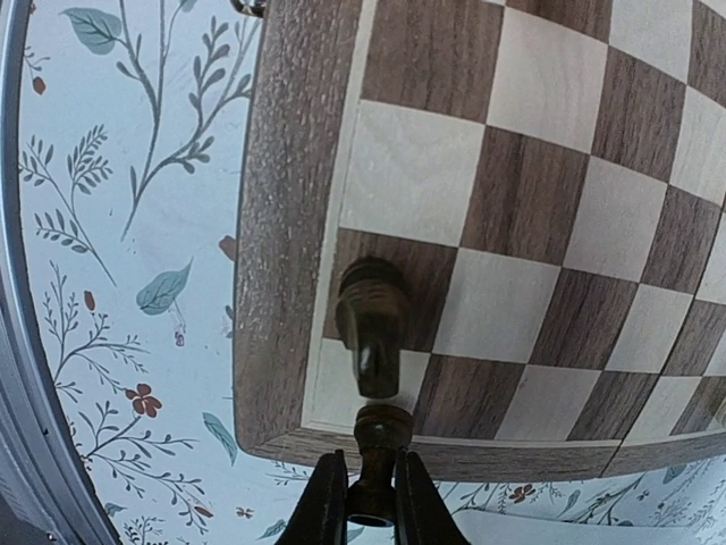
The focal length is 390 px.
The 3D distance between the spot at pixel x=104, y=439 and the spot at pixel x=528, y=489 comes to 22cm.
The depth of the spot at pixel x=528, y=489 is 16cm.
The distance between the lens and the spot at pixel x=121, y=525 is 18cm.
